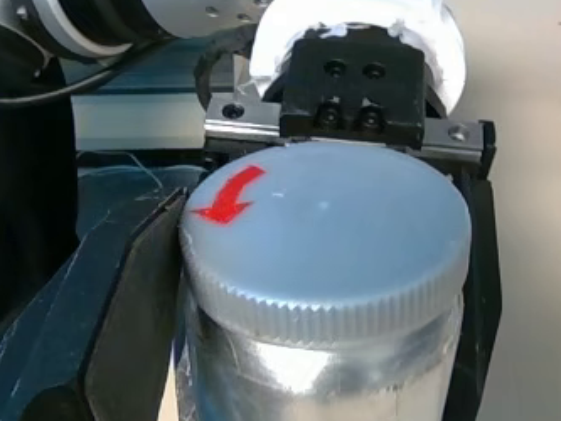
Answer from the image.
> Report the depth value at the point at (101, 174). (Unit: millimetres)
1695 millimetres
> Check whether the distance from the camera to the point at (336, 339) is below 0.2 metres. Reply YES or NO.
YES
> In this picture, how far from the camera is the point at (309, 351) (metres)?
0.104 metres
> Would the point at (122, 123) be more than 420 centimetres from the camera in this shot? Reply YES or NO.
NO
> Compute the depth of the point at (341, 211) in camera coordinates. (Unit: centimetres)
11.5 centimetres
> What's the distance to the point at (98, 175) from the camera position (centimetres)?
169.0 centimetres
